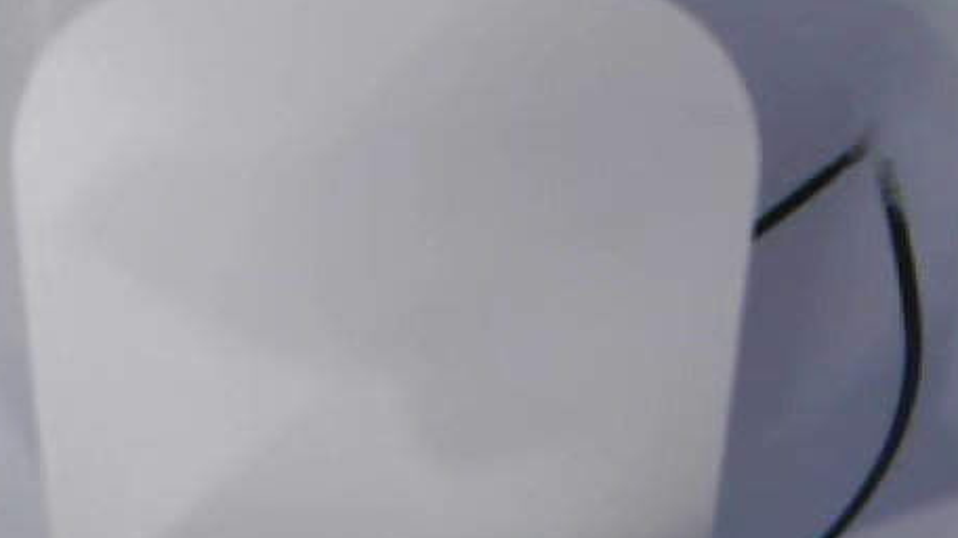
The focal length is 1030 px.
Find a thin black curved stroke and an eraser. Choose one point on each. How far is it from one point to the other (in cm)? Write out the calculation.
Thin black curved stroke: at (912, 362), depth ≈ 11.4 cm
Eraser: at (389, 362), depth ≈ 8.8 cm
Gap in the image plane ≈ 5.7 cm
Depth gap = 11.4 - 8.8 = 2.6 cm
Total distance = sqrt(gap in the image plane^2 + depth gap^2) = sqrt(5.7^2 + 2.6^2) = 6.3 cm
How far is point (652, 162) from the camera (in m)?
0.082
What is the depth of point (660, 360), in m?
0.087
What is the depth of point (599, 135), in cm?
8.2
